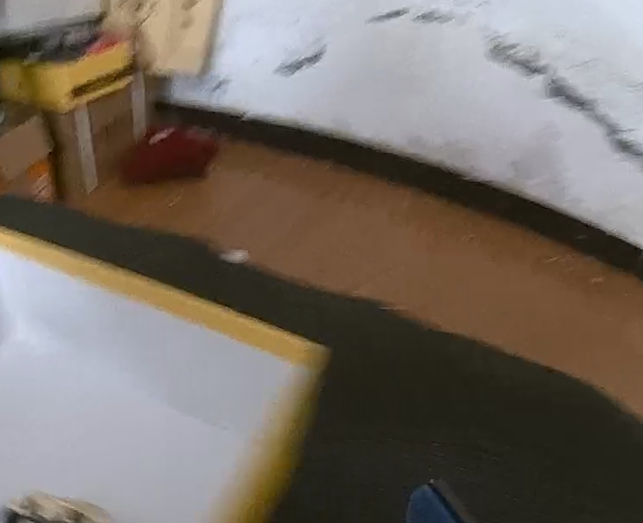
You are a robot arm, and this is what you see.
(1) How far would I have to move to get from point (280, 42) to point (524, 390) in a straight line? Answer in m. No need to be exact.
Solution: About 1.32 m, straight-line.
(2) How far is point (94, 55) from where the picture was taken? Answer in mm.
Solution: Close to 1134 mm.
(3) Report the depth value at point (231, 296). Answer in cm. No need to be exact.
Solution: The depth is 44 cm.
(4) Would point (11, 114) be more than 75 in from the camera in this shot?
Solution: No.
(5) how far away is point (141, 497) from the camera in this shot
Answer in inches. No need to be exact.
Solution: I'd estimate 11 in.
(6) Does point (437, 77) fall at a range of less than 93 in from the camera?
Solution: Yes.
